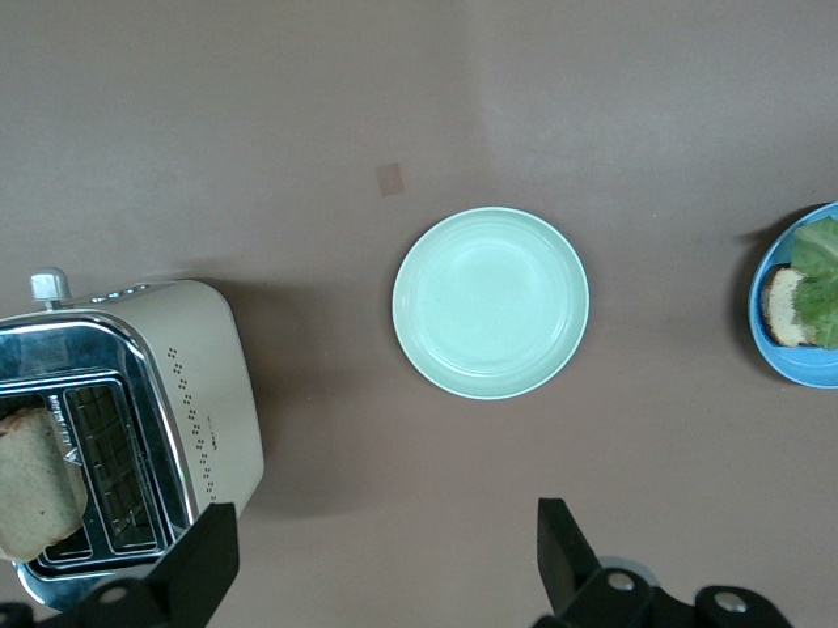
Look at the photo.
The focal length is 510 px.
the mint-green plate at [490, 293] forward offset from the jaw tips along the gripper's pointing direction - 36.9cm
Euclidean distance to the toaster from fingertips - 27.9cm
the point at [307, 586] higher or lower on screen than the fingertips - Lower
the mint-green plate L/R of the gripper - Right
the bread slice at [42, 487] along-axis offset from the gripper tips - 20.4cm
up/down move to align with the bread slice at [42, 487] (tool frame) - 8.1cm down
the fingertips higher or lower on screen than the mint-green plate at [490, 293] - Lower
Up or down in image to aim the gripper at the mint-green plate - Up
